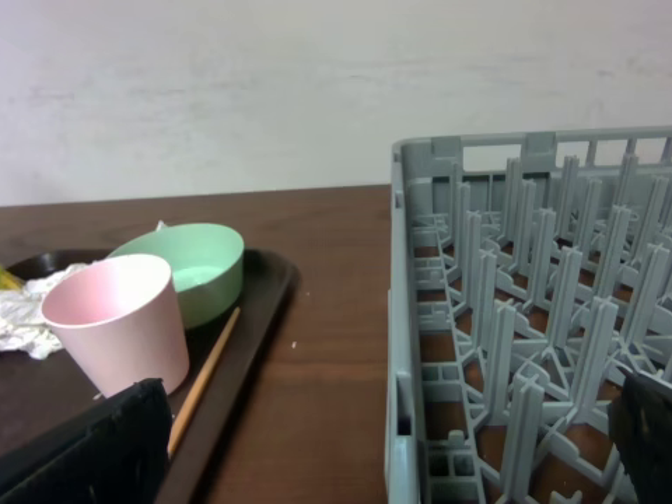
If the hand keeps moving straight where it points, how far until the fingertips are level with the mint green bowl @ column 202, row 247, in cm? Leave out the unit.
=> 32.3
Left or right: where is the pink cup @ column 112, row 350 relative to the jaws?
=> left
Along the line the hand is pointing, how far ahead of the fingertips does the pink cup @ column 112, row 350 lie, in cm? Leave out the unit.
=> 14.3
Checking alignment with the mint green bowl @ column 202, row 247: does the arm go left or right?
=> left
